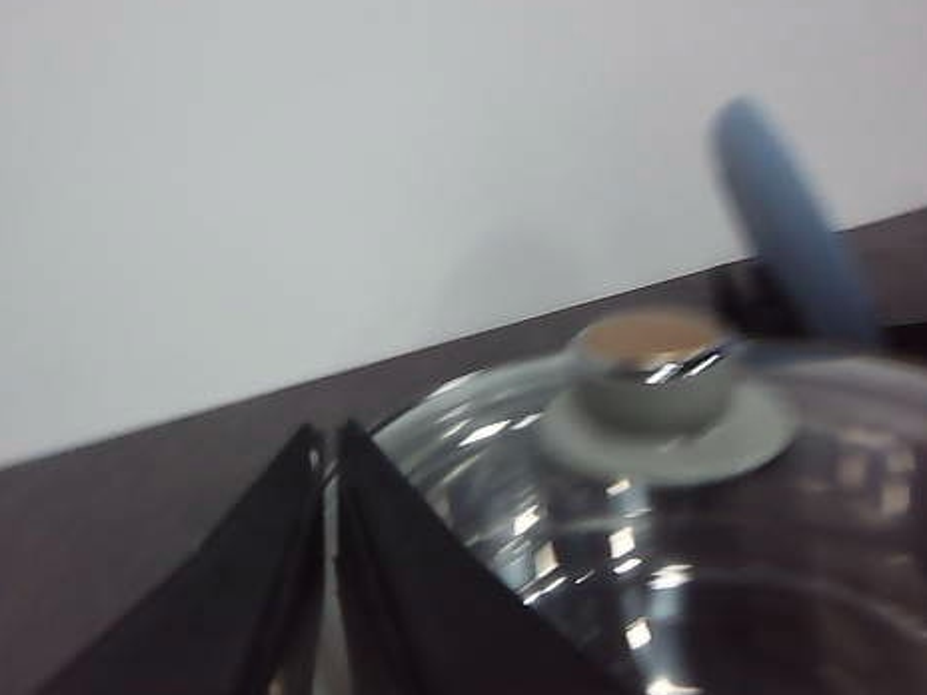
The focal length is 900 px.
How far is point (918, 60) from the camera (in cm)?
88.6
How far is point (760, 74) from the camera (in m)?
0.851
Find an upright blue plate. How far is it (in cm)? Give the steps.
Position in the image: (786, 222)
Endpoints: (751, 254), (825, 211)
Apparent size = sqrt((825 - 751)^2 + (254 - 211)^2) = 86 px
Real size ≈ 4.8 cm
Depth = focal length * real size / apparent size = 900 * 4.8 / 86 = 50.2 cm
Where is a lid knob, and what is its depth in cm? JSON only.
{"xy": [654, 360], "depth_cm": 26.1}
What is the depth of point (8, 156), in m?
0.716
